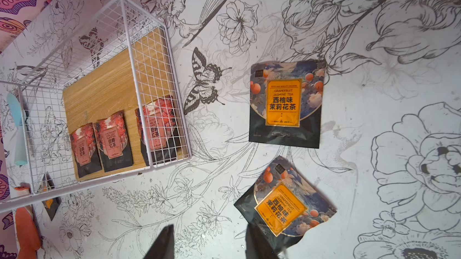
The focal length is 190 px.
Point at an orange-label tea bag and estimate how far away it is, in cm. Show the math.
Pixel: (281, 206)
Endpoints: (265, 221), (294, 195)
Size in pixels = sqrt((294 - 265)**2 + (221 - 195)**2) = 39 px
Real size ~ 4.9 cm
Distance from the camera = focal length * real size / size in pixels = 190 * 4.9 / 39 = 23.9 cm
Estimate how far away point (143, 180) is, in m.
0.328
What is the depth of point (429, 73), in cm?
16.4
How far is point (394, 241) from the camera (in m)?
0.180
